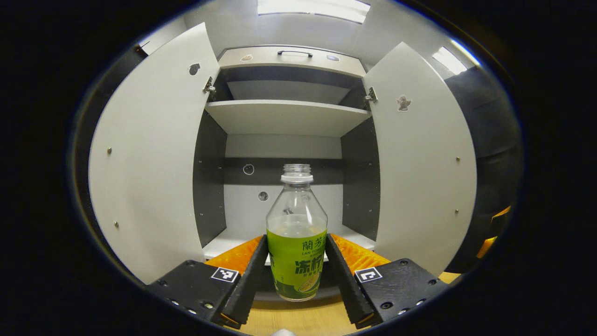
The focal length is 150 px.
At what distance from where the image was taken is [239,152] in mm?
532

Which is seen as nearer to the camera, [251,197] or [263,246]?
[263,246]

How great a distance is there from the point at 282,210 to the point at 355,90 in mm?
523

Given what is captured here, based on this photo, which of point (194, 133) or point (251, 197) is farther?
point (251, 197)

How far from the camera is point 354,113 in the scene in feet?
1.26

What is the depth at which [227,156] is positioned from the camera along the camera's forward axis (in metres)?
0.53

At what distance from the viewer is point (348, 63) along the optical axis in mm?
364

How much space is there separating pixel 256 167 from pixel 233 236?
301mm

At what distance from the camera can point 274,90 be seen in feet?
1.58

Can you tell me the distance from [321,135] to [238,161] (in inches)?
13.59

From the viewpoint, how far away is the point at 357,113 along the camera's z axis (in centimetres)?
37.8

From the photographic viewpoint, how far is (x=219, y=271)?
6.2 cm

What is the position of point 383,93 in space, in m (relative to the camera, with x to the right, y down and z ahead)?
(0.225, -0.227, 0.294)

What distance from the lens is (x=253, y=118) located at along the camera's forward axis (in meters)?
0.41

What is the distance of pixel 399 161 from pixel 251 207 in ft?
1.66

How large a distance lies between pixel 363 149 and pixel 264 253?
427 mm

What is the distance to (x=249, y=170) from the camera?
0.53 metres

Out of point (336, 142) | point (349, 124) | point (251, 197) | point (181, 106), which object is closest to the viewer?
point (181, 106)

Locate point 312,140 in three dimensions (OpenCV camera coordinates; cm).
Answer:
(5.8, -13.6, 58.5)

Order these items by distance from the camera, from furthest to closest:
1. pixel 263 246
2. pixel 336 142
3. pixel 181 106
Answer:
pixel 336 142, pixel 181 106, pixel 263 246

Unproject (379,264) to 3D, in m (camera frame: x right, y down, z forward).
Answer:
(0.057, 0.074, 0.071)

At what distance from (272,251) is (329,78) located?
52.9 cm

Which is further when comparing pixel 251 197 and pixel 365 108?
pixel 251 197
